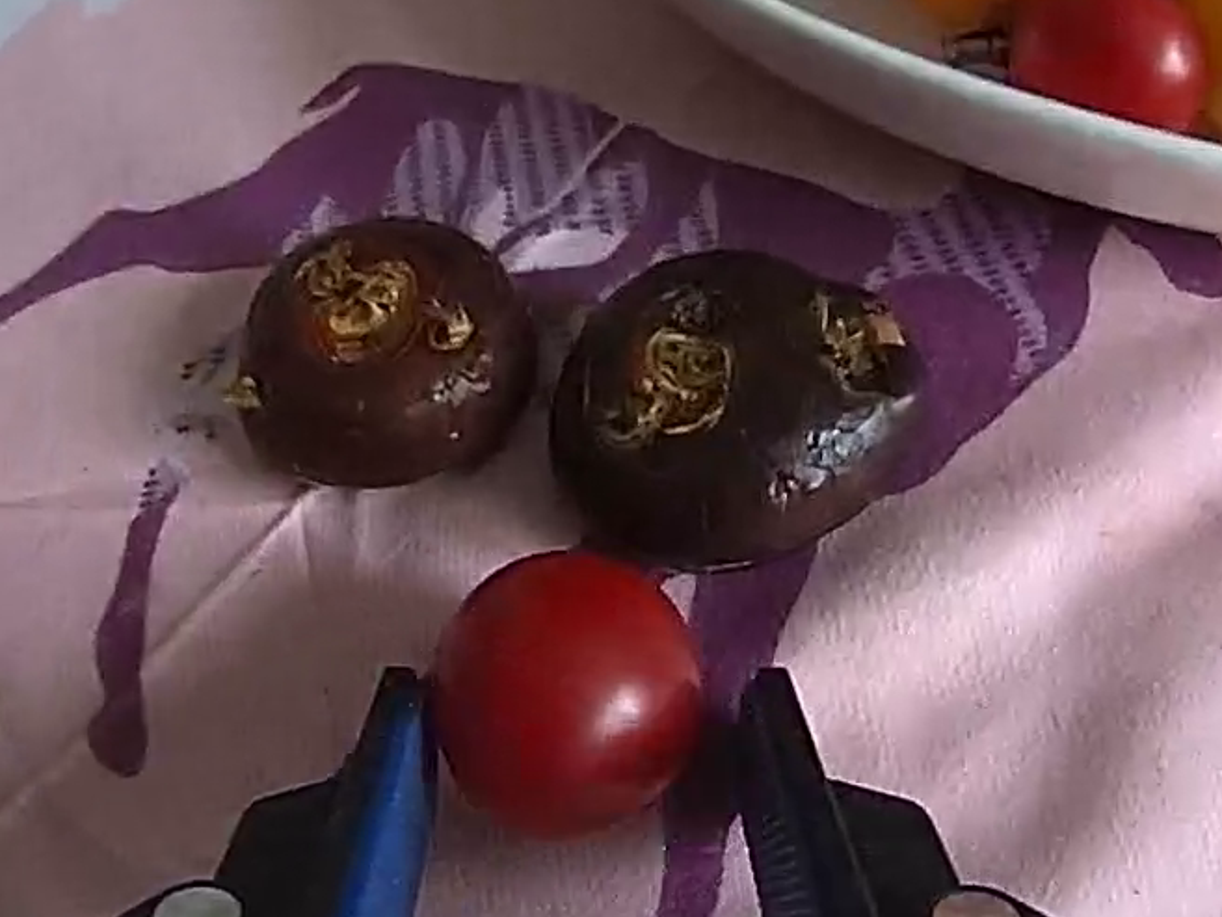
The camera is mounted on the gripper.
The physical width of the red tomato at (564, 670) comes out to 1.1 inches.
